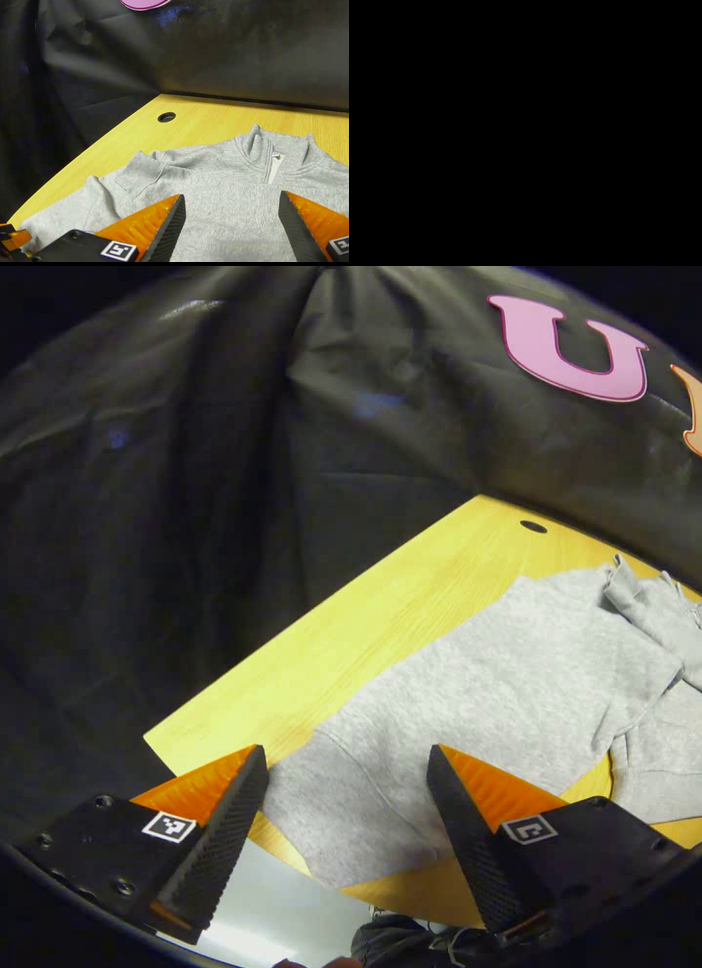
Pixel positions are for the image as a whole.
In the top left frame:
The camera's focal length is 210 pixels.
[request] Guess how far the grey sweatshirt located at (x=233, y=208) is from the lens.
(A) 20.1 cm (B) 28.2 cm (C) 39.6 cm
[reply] (B)
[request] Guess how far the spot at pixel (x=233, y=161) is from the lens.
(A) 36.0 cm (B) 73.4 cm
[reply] (A)
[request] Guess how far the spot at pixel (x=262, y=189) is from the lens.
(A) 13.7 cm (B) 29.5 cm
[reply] (B)
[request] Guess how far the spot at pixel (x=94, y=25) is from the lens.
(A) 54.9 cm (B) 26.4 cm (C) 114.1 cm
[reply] (A)
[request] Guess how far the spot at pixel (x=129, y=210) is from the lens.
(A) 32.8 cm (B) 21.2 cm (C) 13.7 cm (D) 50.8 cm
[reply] (A)
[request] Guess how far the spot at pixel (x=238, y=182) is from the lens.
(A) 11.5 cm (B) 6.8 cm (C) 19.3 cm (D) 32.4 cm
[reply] (D)
